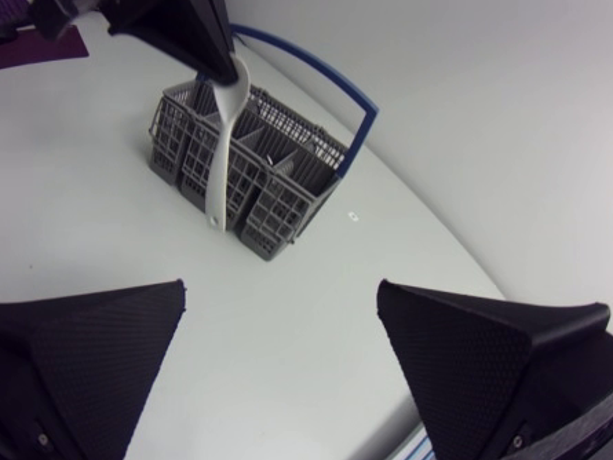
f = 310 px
Seen from the camera, the spot at pixel (208,68) lies at a depth of 15.3cm.
The spot at pixel (404,146) is at a depth of 71.3cm.
Between the spot at pixel (245,196) and the spot at pixel (183,339), the more distant from the lens is the spot at pixel (245,196).
The direct distance between the spot at pixel (404,146) and the spot at pixel (245,196) works out to 51.1cm.
From where the picture was taken, the spot at pixel (229,440) is about 22.6cm away.
distance from the spot at pixel (101,185) to the spot at pixel (229,440) is roughly 31.9cm
Relative to the camera, the spot at pixel (101,185) sits at a depth of 32.3cm.
